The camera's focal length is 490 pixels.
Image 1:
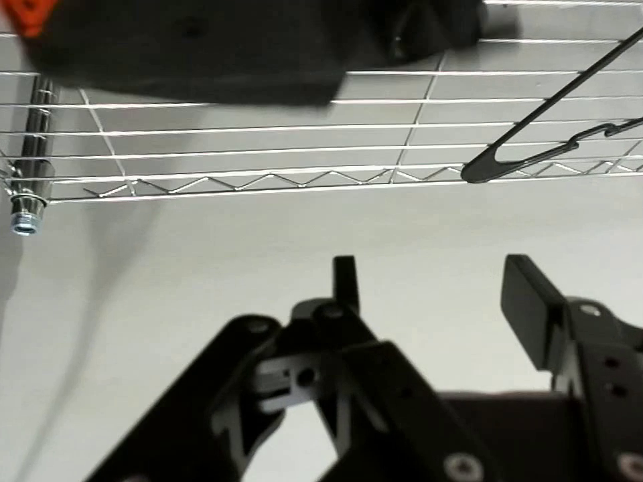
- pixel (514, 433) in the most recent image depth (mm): 85
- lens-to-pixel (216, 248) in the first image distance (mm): 753
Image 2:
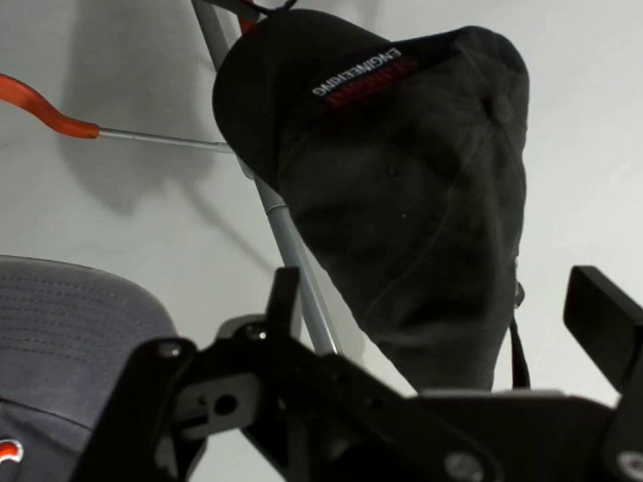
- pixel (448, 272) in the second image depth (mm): 215
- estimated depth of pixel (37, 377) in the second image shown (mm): 239
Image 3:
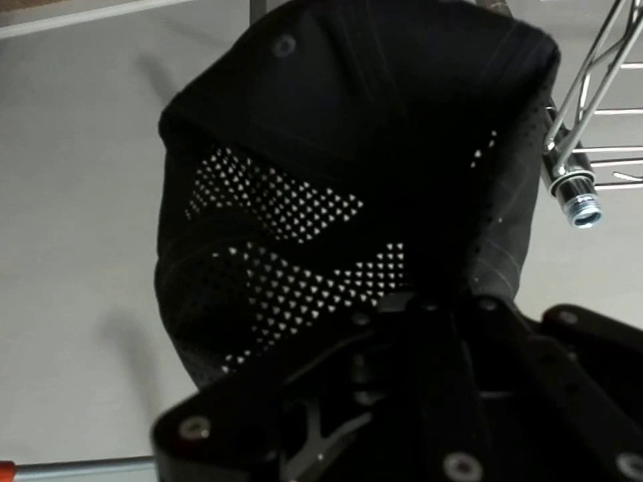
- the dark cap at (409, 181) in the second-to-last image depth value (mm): 220
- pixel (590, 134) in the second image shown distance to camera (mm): 651
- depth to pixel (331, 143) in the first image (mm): 816
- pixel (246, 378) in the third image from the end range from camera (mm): 103
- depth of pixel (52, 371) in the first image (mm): 697
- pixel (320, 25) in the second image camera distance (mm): 304
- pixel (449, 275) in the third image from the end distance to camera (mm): 712
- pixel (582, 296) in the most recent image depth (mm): 593
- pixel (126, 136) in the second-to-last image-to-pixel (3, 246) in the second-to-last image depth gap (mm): 383
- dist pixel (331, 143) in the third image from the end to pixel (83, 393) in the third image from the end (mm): 519
